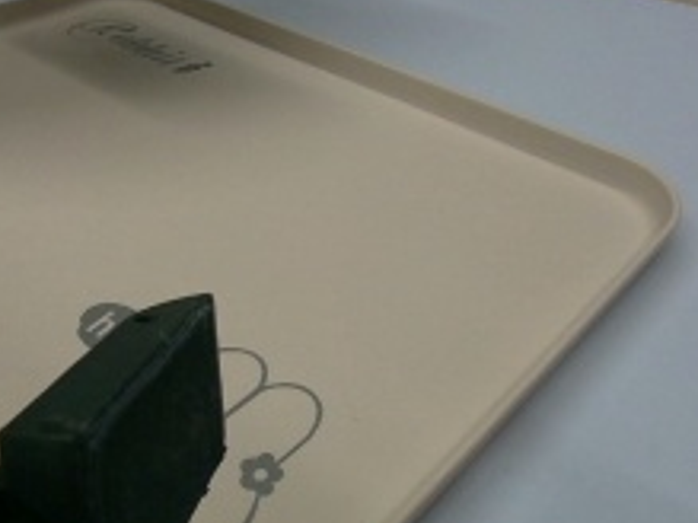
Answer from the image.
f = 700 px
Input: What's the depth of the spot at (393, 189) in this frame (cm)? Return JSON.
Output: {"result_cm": 27.7}
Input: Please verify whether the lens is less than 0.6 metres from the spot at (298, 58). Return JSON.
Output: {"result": true}
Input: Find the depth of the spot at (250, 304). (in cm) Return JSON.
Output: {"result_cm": 23.0}
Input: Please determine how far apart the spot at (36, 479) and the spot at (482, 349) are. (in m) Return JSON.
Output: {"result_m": 0.158}
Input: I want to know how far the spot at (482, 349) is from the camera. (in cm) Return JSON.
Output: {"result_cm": 20.9}
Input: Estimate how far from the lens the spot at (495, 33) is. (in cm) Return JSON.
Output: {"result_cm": 40.3}
